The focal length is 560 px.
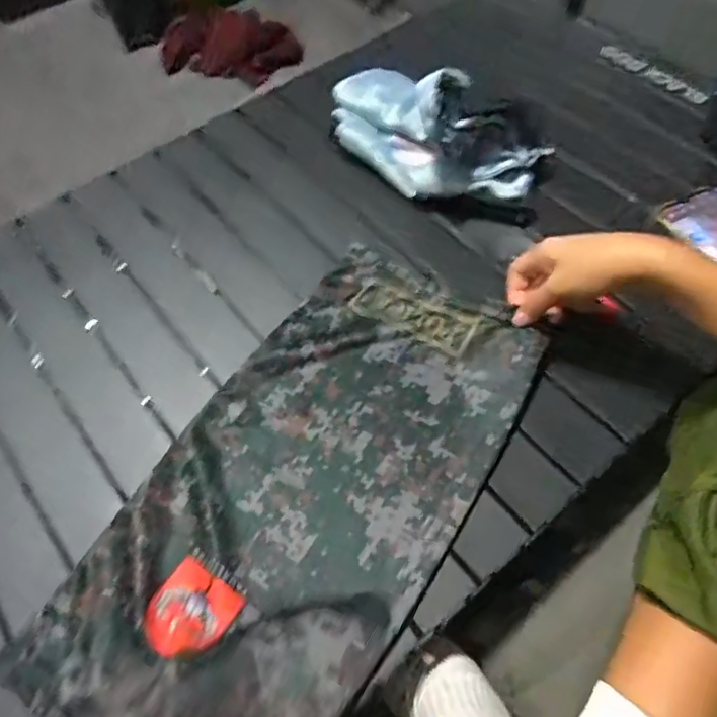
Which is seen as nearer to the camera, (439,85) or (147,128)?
(439,85)

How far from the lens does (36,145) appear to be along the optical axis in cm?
174.8

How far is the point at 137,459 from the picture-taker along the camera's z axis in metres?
0.467

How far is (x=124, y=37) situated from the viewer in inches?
59.22

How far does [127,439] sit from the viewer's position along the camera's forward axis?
47.9cm

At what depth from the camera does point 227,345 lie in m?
0.520

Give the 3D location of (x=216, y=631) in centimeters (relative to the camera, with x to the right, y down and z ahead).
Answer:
(-9.9, 18.9, 38.3)

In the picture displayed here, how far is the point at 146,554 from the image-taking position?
0.426 meters

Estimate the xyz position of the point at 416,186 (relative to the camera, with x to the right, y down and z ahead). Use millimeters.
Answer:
(63, -186, 618)

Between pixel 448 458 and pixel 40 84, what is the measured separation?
180.1 centimetres

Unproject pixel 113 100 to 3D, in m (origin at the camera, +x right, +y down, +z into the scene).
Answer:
(-0.726, -0.764, 1.658)

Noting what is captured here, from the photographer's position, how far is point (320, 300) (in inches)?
21.64

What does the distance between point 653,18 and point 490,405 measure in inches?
41.73

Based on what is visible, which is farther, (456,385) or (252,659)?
(456,385)

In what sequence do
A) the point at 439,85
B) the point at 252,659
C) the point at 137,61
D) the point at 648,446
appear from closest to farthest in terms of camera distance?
the point at 252,659 → the point at 648,446 → the point at 439,85 → the point at 137,61

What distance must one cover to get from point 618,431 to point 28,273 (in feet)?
1.938

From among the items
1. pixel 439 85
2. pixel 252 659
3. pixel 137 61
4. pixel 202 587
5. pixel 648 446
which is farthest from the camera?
pixel 137 61

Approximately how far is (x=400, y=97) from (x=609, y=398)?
1.288 ft

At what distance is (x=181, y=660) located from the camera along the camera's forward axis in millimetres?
367

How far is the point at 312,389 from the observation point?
498mm

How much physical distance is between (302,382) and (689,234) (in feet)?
1.386

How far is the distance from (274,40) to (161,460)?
4.490ft

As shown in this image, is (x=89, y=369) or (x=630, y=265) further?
(x=89, y=369)
